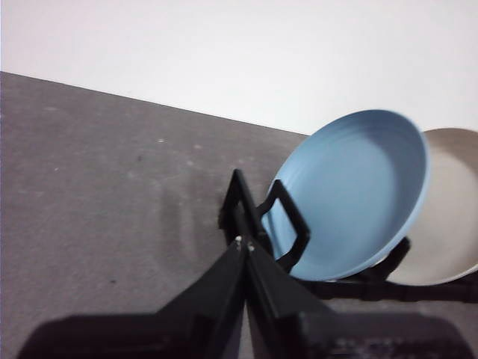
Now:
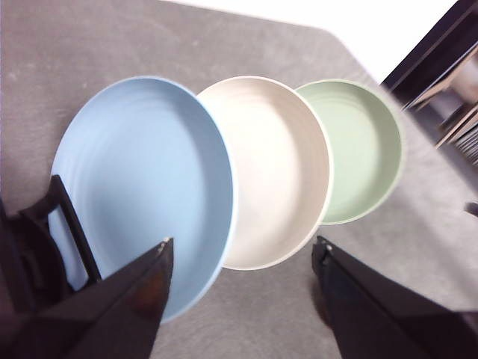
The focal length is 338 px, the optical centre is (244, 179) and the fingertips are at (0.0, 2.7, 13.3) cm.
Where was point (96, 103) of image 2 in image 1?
[308, 143]
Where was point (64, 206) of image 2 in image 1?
[283, 197]
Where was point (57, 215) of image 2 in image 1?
[275, 206]
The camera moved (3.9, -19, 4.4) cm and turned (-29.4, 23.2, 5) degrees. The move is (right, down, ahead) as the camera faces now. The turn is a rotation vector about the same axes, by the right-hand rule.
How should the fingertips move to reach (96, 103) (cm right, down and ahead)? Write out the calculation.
Same point in image 1: (308, 143)
Lens distortion: small
With the camera's turn undone = (308, 143) rotated by (29.4, -23.2, -5) degrees = (151, -66)
Shift in y = -66 - 103 = -169 px
Pixels from centre = -66 - 179 = -245 px
Depth = (focal length * move down - pixels from centre * move ahead) / shift = (338 * (-19) - (-245) * 4.4) / (-169) = (-6422 - (-1078)) / (-169) = -5344 / (-169) = 31.6 cm
Right of the camera = (x - centre x) * depth / focal length = (96 - 244) * 31.6 / 338 = -13.8 cm
Down from the camera = (y - centre y) * depth / focal length = (103 - 179) * 31.6 / 338 = -7.1 cm
From the fingertips = (right, down, depth) - fingertips = (-13.8, -7.1, 31.6) - (0.0, 2.7, 13.3) = (-13.8, -9.8, 18.3) cm
Is that point where the fingertips would close? no
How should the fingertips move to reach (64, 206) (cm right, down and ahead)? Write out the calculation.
Same point in image 1: (283, 197)
Lens distortion: small
With the camera's turn undone = (283, 197) rotated by (29.4, -23.2, -5) degrees = (129, 9)
Shift in y = 9 - 206 = -197 px
Pixels from centre = 9 - 179 = -170 px
Depth = (focal length * move down - pixels from centre * move ahead) / shift = (338 * (-19) - (-170) * 4.4) / (-197) = (-6422 - (-748)) / (-197) = -5674 / (-197) = 28.8 cm
Right of the camera = (x - centre x) * depth / focal length = (64 - 244) * 28.8 / 338 = -15.3 cm
Down from the camera = (y - centre y) * depth / focal length = (206 - 179) * 28.8 / 338 = 2.3 cm
From the fingertips = (right, down, depth) - fingertips = (-15.3, 2.3, 28.8) - (0.0, 2.7, 13.3) = (-15.3, -0.4, 15.5) cm
Is that point where the fingertips would close? no
